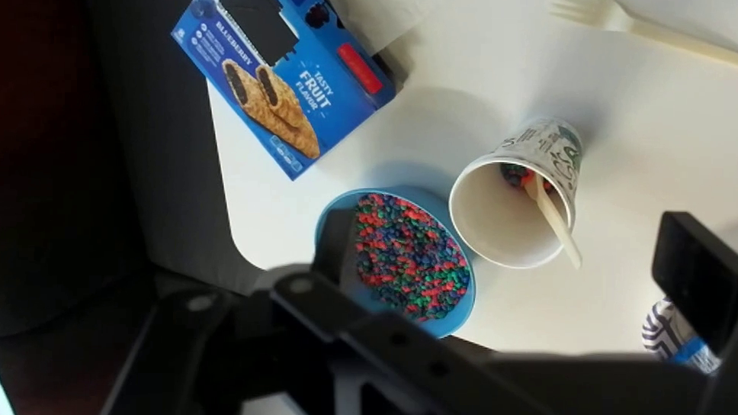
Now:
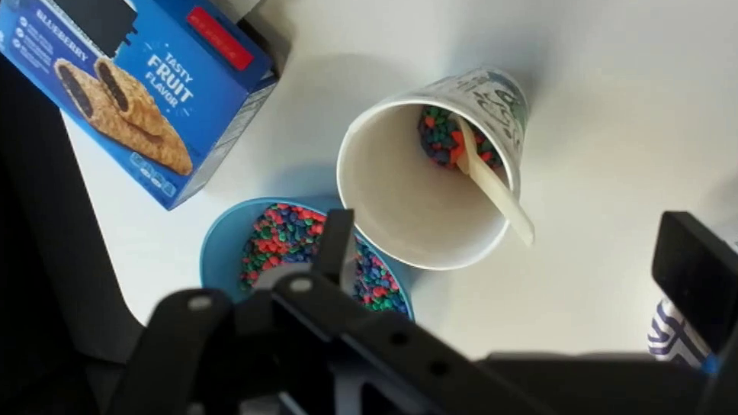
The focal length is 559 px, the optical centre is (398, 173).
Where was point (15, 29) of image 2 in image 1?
[195, 31]
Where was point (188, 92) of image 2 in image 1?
[327, 101]
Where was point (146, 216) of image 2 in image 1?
[264, 177]
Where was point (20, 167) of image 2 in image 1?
[123, 101]
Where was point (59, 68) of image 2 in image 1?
[226, 65]
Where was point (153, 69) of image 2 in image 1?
[303, 81]
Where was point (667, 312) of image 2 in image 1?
[659, 312]
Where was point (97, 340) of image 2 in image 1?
[170, 254]
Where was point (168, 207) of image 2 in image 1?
[293, 178]
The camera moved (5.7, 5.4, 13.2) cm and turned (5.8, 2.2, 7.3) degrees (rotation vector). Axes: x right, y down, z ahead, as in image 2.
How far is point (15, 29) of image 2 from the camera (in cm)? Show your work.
Same point in image 1: (195, 31)
Lens distortion: small
Corrected for the turn = (195, 31) rotated by (-5.8, -2.2, -7.3) degrees = (161, 116)
Disparity in x = 161 - 15 = 146 px
Pixels from centre = 161 - 398 = -237 px
Depth = (focal length * move right - pixels from centre * move ahead) / disparity = (559 * 5.7 - (-237) * 13.2) / 146 = (3186.3 - (-3128.4)) / 146 = 6314.7 / 146 = 43.3 cm
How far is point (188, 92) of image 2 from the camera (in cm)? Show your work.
Same point in image 1: (327, 101)
Lens distortion: small
Corrected for the turn = (327, 101) rotated by (-5.8, -2.2, -7.3) degrees = (301, 169)
Disparity in x = 301 - 188 = 113 px
Pixels from centre = 301 - 398 = -97 px
Depth = (focal length * move right - pixels from centre * move ahead) / disparity = (559 * 5.7 - (-97) * 13.2) / 113 = (3186.3 - (-1280.4)) / 113 = 4466.7 / 113 = 39.5 cm
